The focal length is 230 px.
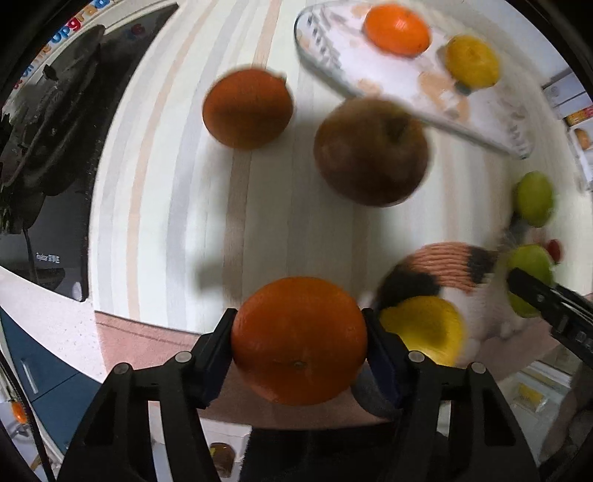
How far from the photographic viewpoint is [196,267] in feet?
0.461

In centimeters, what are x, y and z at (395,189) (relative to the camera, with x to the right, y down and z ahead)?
(4.6, -3.0, 9.9)

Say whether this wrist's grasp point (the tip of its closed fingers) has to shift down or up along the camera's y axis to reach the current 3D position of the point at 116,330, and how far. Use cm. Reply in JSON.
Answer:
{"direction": "down", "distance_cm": 3.2}

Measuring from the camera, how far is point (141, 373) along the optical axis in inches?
2.39

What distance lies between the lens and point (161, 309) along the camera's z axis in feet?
0.459

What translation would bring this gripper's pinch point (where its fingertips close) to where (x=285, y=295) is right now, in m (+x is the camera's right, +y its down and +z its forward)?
(-0.005, -0.018, -0.044)

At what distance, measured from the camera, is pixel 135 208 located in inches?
5.43

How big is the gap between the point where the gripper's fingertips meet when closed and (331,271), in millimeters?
34

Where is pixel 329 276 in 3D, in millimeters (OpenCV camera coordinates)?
(20, 16, 144)

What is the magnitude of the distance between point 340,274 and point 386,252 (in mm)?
35

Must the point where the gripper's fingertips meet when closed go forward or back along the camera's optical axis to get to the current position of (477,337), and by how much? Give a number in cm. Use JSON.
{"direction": "forward", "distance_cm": 1.9}

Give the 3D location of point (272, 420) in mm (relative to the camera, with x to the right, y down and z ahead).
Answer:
(-20, 135, 144)

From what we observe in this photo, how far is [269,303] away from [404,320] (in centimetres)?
7.6

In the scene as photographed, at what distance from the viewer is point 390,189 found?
3.87 inches

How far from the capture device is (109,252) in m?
0.137

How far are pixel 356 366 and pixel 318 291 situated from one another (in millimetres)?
35

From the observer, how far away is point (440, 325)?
10.2 cm

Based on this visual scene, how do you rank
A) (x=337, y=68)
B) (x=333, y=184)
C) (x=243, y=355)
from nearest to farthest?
(x=243, y=355) < (x=333, y=184) < (x=337, y=68)

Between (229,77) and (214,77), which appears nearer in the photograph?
(229,77)

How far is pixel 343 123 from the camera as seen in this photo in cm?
9.1

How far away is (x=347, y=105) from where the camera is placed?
0.092m

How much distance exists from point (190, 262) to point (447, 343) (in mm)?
166

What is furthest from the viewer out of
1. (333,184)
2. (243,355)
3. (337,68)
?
(337,68)

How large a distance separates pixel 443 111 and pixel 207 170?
0.197 m

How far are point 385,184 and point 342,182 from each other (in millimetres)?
21

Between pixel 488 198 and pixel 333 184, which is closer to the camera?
pixel 333 184
